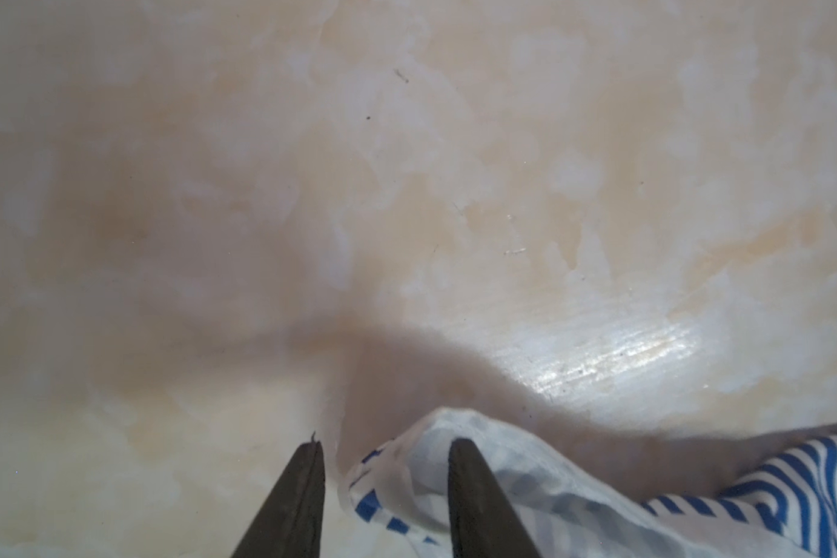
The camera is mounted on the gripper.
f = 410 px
Q1. remaining gripper advance to the cloth located at (x=826, y=534)? Roughly is fine.
A1. around 2 centimetres

Q2. how much do we shift the wrist sideways to center the fingers on the cloth located at (x=826, y=534)
Roughly is fine.
A2. right by 16 centimetres

Q3. How far above or below the gripper's pointing line is the cloth located at (x=826, y=534) in the wrist camera image? Roughly is fine.
A3. down by 6 centimetres

